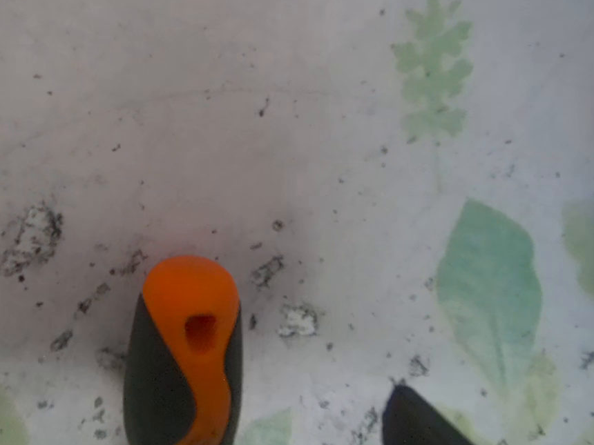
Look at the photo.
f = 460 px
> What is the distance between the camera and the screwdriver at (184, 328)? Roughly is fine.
9 centimetres.
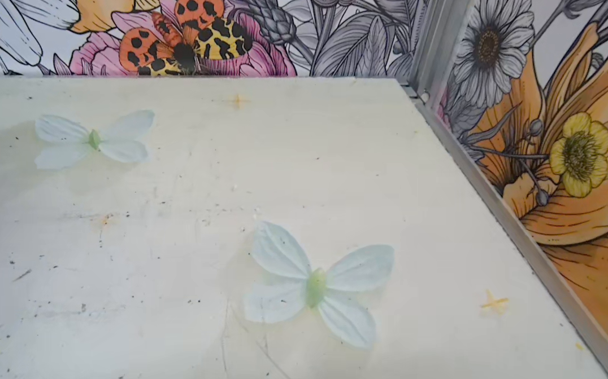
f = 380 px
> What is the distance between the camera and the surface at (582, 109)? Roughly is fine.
33 centimetres.
